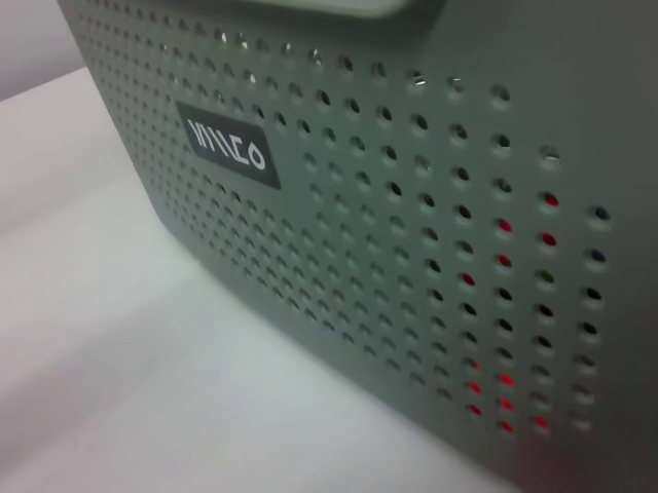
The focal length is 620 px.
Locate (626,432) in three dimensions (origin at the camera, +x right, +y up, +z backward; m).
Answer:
(0.067, -0.042, -0.145)

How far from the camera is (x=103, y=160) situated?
45.4 cm

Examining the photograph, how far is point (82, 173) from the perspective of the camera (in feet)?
1.458

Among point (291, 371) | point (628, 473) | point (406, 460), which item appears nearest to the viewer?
point (628, 473)

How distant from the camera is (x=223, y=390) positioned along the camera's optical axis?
0.861ft

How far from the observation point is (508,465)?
192mm

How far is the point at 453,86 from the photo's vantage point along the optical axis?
0.398 feet

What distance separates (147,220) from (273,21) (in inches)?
10.08

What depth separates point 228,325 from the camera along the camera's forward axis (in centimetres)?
29.3

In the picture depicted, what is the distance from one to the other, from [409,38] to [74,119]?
47.2 cm

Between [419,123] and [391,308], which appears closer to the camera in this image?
[419,123]

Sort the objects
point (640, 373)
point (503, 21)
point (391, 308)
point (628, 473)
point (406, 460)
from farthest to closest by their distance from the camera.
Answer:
1. point (406, 460)
2. point (391, 308)
3. point (628, 473)
4. point (640, 373)
5. point (503, 21)

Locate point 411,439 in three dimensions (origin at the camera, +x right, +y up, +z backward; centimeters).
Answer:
(2.8, -6.9, -22.9)

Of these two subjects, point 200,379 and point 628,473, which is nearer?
point 628,473

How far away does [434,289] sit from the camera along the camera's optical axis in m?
0.169

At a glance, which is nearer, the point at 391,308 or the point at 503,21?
the point at 503,21

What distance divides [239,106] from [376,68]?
0.064m

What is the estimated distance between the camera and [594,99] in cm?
10.3

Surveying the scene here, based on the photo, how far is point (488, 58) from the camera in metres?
0.112

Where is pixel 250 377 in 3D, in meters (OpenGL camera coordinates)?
(-0.036, -0.054, -0.266)

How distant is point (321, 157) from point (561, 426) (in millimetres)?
94

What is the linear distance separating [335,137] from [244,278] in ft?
0.409

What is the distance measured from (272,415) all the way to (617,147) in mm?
180
